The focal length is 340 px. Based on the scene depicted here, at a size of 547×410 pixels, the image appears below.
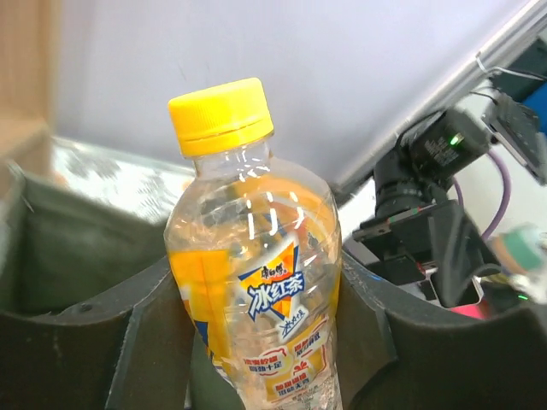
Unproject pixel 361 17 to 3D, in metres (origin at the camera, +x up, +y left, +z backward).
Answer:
(0.309, -0.154, -0.538)

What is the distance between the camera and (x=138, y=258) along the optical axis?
1.068ft

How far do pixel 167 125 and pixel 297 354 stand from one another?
63.6cm

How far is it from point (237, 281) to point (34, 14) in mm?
332

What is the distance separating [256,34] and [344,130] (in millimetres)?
303

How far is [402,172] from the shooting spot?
1.136ft

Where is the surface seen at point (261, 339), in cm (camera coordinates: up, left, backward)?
(-3.8, 0.1, -9.7)

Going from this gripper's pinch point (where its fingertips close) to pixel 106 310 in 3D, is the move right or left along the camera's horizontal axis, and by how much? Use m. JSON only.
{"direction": "left", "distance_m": 0.034}

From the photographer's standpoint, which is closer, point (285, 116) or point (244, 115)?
point (244, 115)

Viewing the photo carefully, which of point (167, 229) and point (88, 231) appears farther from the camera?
point (88, 231)

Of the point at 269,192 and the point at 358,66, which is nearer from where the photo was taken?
the point at 269,192

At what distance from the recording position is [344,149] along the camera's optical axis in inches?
31.70

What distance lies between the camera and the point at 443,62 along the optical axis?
63.2 cm

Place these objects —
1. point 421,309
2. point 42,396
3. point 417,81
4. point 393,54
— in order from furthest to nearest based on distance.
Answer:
1. point 417,81
2. point 393,54
3. point 421,309
4. point 42,396

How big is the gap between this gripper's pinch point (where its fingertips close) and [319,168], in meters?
0.725

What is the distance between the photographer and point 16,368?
0.139 feet

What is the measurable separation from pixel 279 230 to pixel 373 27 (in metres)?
0.584

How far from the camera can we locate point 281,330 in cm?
9.6

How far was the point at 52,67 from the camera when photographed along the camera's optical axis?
1.065 feet

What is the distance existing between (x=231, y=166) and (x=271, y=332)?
0.049 m

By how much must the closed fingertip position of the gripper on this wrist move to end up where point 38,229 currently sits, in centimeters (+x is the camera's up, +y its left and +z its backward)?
(0.0, 19.2, -13.1)

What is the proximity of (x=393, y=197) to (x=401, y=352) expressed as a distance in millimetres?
286

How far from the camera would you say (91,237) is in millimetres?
291

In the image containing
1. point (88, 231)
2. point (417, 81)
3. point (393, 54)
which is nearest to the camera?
point (88, 231)

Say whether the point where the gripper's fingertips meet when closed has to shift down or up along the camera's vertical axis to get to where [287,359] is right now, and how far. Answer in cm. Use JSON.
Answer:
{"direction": "down", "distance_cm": 2.8}

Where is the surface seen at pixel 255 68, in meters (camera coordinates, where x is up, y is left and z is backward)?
(0.246, 0.021, -0.589)

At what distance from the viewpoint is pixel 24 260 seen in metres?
0.316
